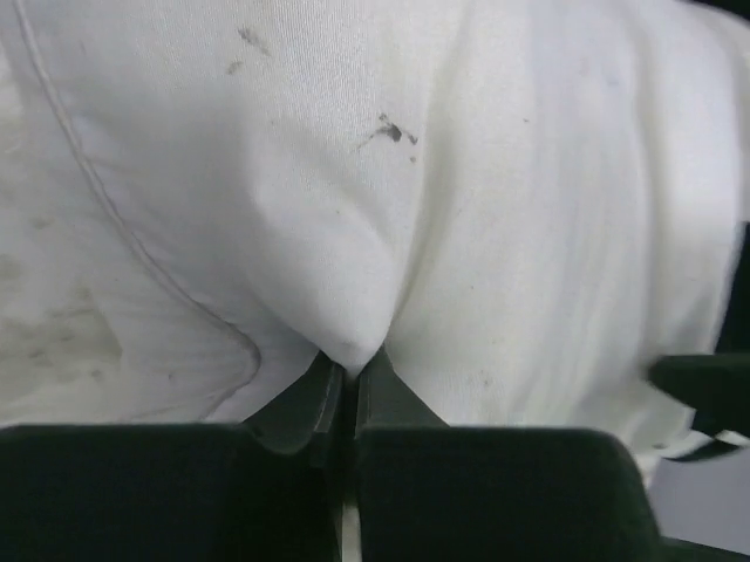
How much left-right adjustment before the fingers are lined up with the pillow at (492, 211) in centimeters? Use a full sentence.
For the fingers to line up with the pillow at (492, 211), the hand should shift 4.6 cm to the right.
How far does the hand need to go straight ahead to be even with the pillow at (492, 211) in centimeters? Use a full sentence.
Ignoring sideways offset, the pillow at (492, 211) is ahead of the fingertips along the gripper's axis by 4.1 cm.
